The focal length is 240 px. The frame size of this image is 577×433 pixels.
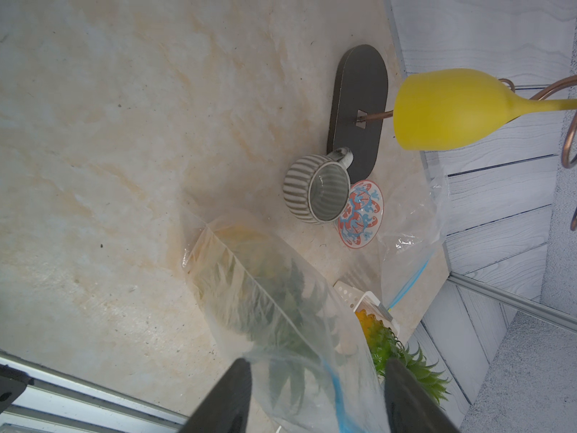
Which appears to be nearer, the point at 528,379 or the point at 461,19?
the point at 461,19

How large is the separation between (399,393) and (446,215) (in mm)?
720

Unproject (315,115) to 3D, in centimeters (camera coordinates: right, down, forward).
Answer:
(4.8, -15.6, 41.1)

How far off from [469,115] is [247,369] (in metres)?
0.264

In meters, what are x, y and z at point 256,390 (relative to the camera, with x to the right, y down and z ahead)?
(-0.023, 0.121, 0.176)

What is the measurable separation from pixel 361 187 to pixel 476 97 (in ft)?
0.789

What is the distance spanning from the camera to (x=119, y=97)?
0.924 ft

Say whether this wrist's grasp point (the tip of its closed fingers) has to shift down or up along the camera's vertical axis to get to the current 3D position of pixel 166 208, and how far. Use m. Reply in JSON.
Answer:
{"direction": "up", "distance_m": 0.064}

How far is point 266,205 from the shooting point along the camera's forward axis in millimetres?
396

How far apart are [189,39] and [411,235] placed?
598 mm

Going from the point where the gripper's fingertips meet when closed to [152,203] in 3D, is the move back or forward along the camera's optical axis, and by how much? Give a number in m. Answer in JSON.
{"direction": "forward", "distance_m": 0.223}

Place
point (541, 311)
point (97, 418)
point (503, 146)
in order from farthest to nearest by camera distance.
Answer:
point (541, 311), point (503, 146), point (97, 418)

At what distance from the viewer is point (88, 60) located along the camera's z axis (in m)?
0.265

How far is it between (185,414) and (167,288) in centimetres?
21.0

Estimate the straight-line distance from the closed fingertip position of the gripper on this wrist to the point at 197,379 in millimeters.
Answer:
386

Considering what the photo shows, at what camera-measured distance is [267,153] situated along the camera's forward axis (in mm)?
380

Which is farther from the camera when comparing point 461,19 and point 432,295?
point 432,295

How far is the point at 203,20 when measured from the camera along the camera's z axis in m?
0.307

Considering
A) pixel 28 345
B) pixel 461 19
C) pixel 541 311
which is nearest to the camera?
pixel 28 345

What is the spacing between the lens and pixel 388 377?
0.080m

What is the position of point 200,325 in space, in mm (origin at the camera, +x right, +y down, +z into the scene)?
(-132, 157, 377)

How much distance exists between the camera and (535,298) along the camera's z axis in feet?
2.160

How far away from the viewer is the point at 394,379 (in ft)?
0.251

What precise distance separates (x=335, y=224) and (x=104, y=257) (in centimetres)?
34.7

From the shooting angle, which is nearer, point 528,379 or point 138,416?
point 138,416

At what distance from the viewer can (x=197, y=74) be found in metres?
0.314

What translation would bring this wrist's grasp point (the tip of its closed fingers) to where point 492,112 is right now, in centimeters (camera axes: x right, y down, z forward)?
(17.9, -14.5, 11.9)
